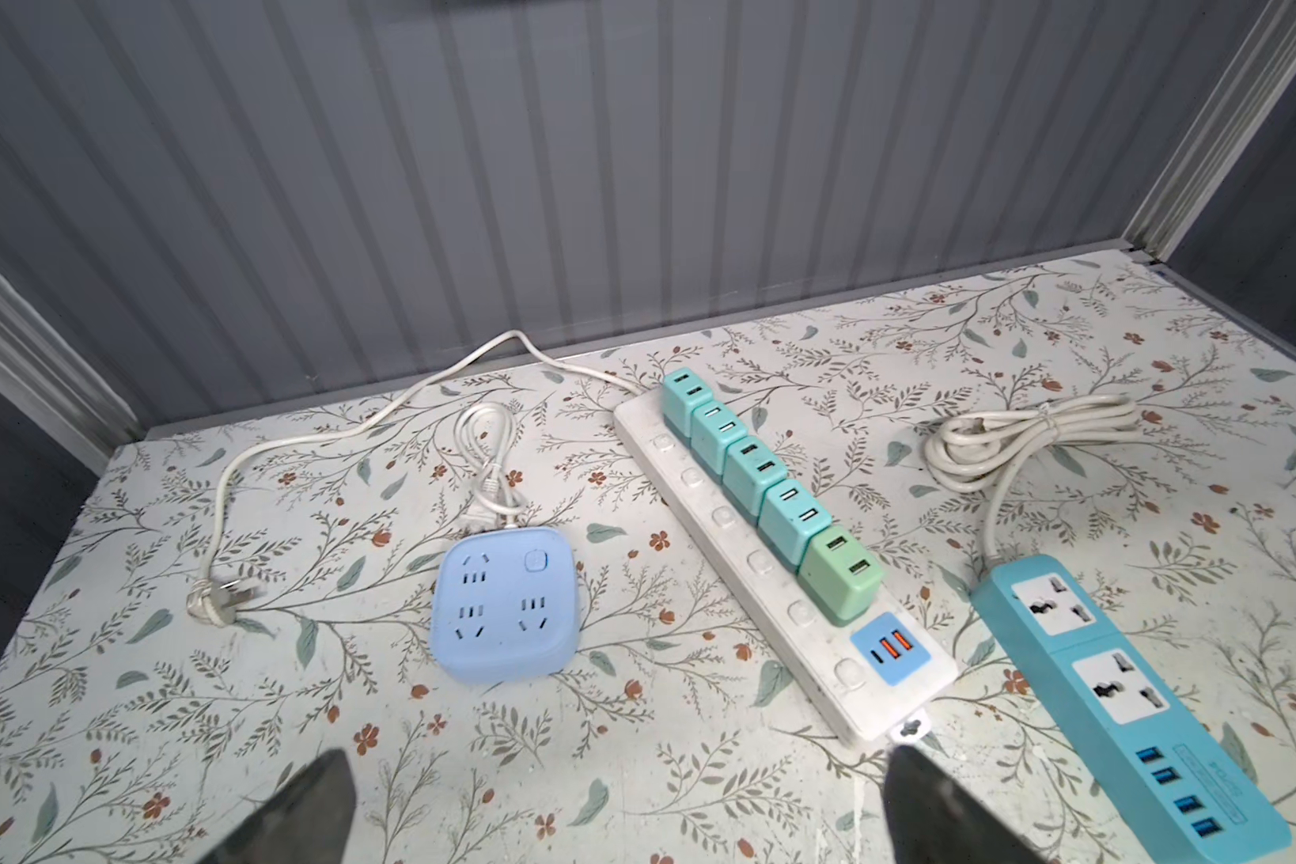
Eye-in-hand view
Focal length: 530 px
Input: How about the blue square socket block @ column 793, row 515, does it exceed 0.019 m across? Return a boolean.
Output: True
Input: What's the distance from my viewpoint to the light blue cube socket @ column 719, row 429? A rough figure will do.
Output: 0.38 m.
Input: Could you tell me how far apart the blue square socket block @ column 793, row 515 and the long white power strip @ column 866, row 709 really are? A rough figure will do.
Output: 0.11 m.
